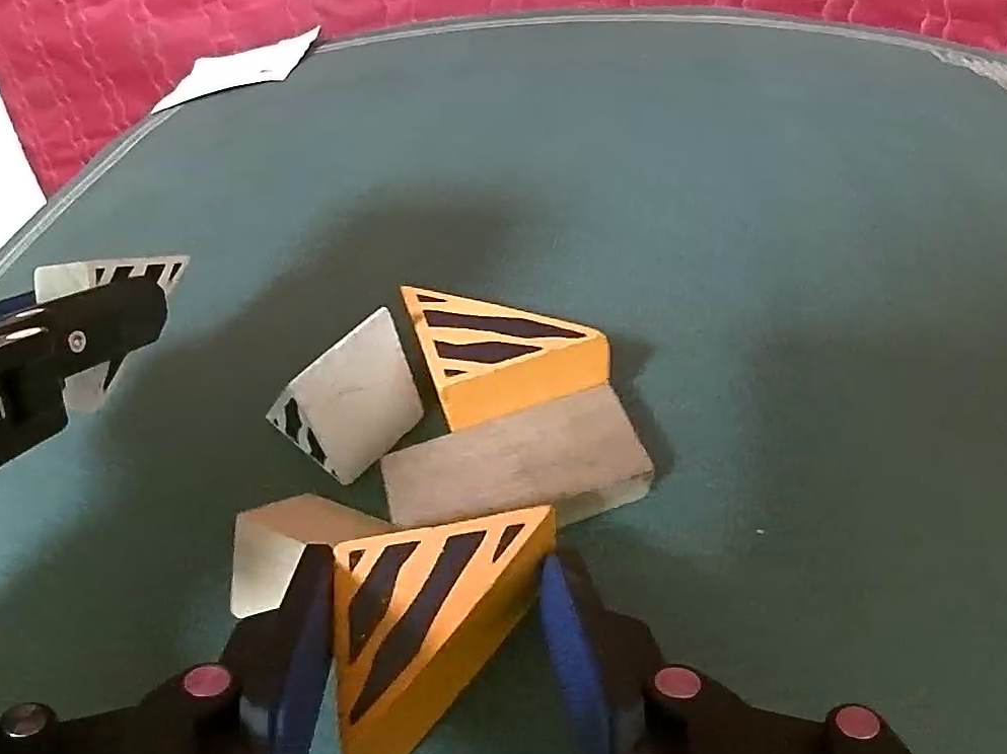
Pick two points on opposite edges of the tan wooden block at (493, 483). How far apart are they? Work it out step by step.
Real size: about 5.8 cm
Edge pixels: (392, 517), (637, 437)
Apparent size = sqrt((637 - 392)^2 + (517 - 437)^2) = 258 px
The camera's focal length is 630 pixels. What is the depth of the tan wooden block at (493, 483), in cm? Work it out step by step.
Distance = focal length * real size / apparent size = 630 * 5.8 / 258 = 14.2 cm
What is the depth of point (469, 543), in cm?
11.5
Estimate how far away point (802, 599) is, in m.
0.12
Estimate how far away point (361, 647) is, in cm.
10.5
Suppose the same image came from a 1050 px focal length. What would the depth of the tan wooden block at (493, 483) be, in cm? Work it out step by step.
Distance = focal length * real size / apparent size = 1050 * 5.8 / 258 = 23.6 cm
